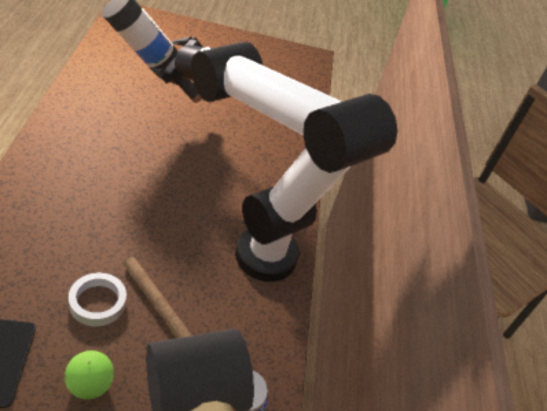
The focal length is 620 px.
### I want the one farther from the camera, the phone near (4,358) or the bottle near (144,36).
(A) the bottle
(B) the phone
(A)

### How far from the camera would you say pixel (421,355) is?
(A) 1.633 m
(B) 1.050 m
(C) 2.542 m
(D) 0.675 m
(B)

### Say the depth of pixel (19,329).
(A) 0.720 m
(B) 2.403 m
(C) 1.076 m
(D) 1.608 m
(C)

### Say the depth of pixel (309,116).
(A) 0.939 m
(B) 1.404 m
(A)

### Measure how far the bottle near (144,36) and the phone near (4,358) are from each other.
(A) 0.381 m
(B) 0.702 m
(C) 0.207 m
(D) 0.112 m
(B)

